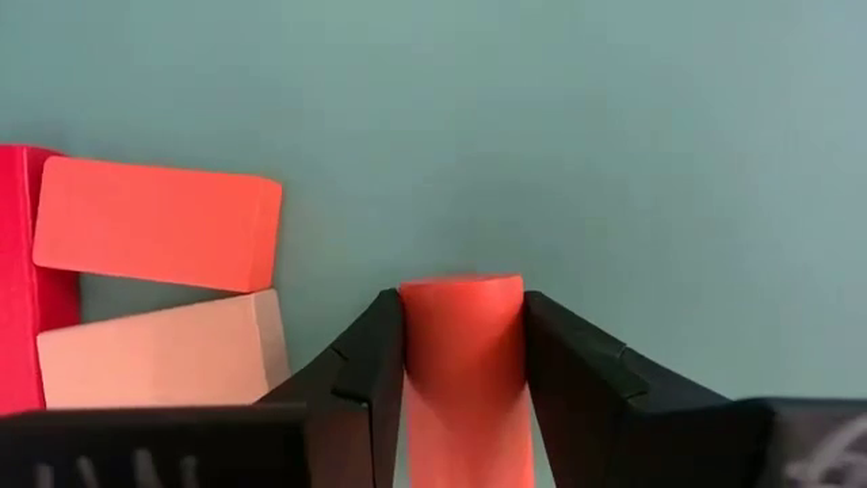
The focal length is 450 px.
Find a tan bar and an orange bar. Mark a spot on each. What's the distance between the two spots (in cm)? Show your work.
Tan bar: at (163, 349), depth ≈ 11.5 cm
Orange bar: at (156, 224), depth ≈ 11.5 cm
Offset across the image ≈ 3.3 cm
Depth offset = 11.5 - 11.5 = 0.0 cm
Straight-line distance = sqrt(offset across the image^2 + depth offset^2) = sqrt(3.3^2 + 0.0^2) = 3.3 cm
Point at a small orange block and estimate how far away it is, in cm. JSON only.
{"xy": [461, 338], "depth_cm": 9.0}
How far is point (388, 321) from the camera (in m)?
0.087
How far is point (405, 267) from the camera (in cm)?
12.6
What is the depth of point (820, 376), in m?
0.118
